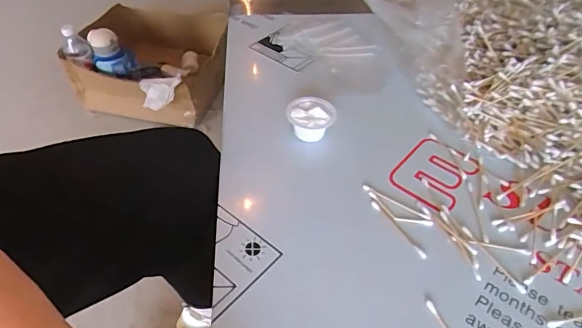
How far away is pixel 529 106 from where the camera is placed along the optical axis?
0.46 metres

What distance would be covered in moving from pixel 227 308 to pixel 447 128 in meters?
0.32

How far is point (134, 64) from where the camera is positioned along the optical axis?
44.55 inches

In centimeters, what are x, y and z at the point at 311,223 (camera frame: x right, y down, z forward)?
(1.9, 5.6, 40.3)

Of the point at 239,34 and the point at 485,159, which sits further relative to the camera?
the point at 239,34

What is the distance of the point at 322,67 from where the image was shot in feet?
1.85

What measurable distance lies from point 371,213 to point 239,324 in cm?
16.2

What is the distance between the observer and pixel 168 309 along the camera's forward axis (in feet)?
2.62

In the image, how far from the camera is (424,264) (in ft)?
1.22

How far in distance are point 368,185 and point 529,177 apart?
166mm

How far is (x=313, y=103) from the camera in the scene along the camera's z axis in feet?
1.55

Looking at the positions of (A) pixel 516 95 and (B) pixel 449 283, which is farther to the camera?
(A) pixel 516 95

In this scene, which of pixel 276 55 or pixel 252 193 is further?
pixel 276 55

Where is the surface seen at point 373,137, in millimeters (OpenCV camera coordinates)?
(93, -31, 481)

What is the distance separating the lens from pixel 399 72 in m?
0.56

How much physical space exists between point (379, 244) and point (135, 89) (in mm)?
872

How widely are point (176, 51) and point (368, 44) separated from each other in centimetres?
90.5

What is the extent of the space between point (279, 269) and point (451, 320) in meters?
0.14

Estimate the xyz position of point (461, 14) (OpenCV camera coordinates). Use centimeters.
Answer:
(24.4, -21.4, 60.7)

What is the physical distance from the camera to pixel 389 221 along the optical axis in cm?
40.3

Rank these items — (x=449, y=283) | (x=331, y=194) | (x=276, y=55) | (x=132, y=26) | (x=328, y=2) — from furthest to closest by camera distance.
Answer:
(x=132, y=26) → (x=328, y=2) → (x=276, y=55) → (x=331, y=194) → (x=449, y=283)

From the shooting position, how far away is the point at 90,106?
1.14 metres

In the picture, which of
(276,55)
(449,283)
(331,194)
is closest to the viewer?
(449,283)
